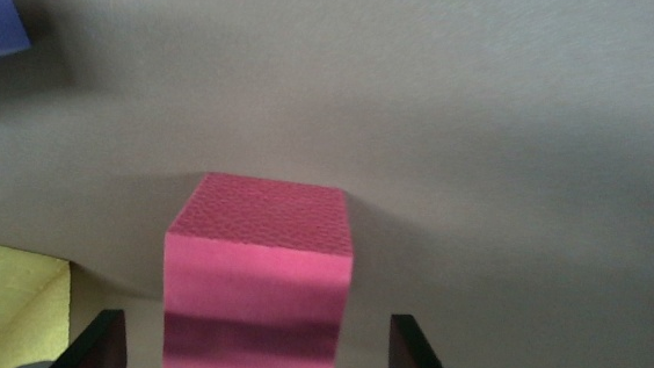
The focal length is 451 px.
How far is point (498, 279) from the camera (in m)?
0.203
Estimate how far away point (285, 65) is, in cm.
17.9
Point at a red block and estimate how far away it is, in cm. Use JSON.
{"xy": [256, 289], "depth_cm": 13.6}
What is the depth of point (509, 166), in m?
0.187
